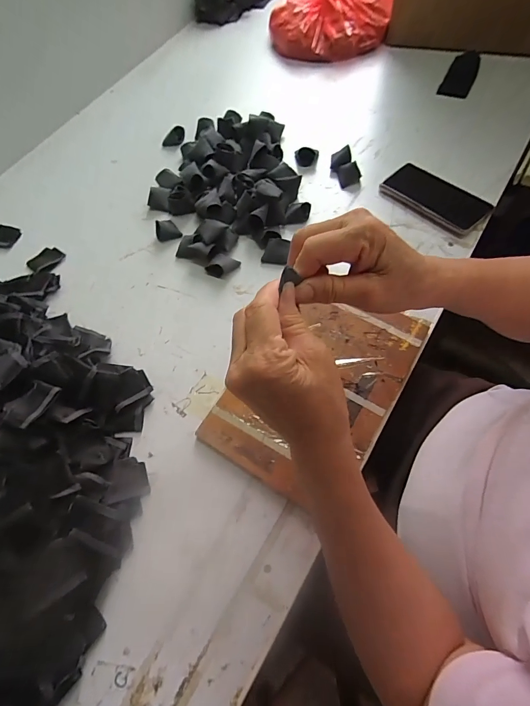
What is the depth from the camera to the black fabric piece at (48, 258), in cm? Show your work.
Edges: (32, 272), (60, 250)
Real size across the line of sight ≈ 6.0 cm
Size in pixels = sqrt((60 - 32)^2 + (272 - 250)^2) = 36 px
Focal length ≈ 360 px
Distance = focal length * real size / size in pixels = 360 * 6.0 / 36 = 60.0 cm
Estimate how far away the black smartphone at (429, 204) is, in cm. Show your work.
Edges: (388, 177), (480, 222)
Real size across the line of sight ≈ 15.9 cm
Size in pixels = sqrt((480 - 388)^2 + (222 - 177)^2) = 102 px
Distance = focal length * real size / size in pixels = 360 * 15.9 / 102 = 56.1 cm
